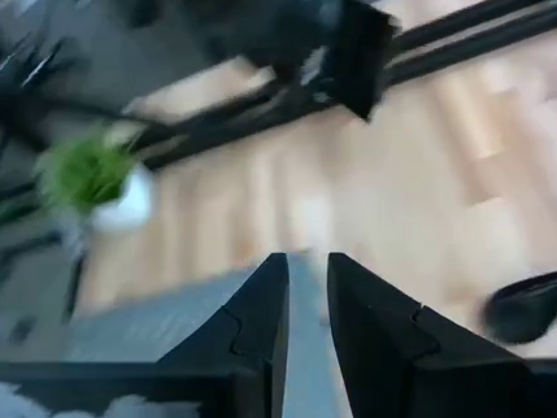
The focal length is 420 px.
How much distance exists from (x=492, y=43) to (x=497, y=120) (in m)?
0.121

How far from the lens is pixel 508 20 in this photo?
1.763 ft

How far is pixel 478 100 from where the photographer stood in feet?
1.647

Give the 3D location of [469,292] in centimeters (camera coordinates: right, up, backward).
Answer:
(18.0, -7.9, -39.9)

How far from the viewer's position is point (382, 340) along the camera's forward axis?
7.1 cm

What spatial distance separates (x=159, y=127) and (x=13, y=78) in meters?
0.184

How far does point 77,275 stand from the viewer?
60.2 cm

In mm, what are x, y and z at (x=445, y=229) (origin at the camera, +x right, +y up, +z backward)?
(174, -21, -438)

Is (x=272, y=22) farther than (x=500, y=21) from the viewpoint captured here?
No

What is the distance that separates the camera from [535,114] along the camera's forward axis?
46.6 centimetres

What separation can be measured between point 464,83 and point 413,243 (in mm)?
227

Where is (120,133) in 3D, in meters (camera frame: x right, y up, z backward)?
(-0.273, 0.131, -0.722)

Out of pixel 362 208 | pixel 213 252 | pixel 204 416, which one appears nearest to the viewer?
pixel 204 416

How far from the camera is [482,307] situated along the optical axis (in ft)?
1.274

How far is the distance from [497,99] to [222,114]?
0.371m

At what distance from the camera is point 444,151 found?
1.589 feet

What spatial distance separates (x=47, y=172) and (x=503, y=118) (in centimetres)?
54.3

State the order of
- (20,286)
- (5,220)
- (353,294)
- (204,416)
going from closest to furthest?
(204,416)
(353,294)
(5,220)
(20,286)

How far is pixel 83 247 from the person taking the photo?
2.051 feet

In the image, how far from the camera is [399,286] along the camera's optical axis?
1.398ft

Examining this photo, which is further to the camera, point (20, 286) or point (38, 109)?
point (20, 286)

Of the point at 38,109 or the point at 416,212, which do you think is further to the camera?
the point at 38,109

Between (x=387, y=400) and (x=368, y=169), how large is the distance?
1.501 feet
